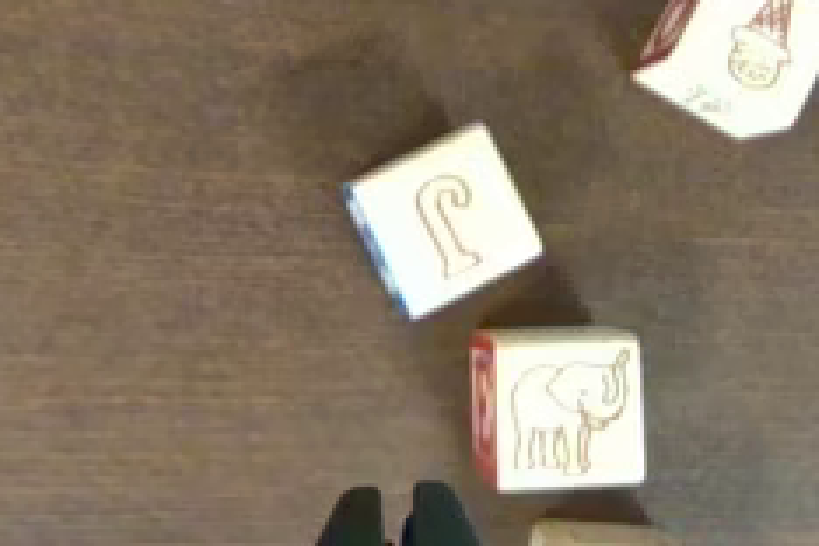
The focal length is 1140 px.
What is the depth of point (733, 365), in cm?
26.6
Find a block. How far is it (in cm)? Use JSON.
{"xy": [442, 215], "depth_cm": 23.1}
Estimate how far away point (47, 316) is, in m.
0.25
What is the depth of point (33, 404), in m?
0.25
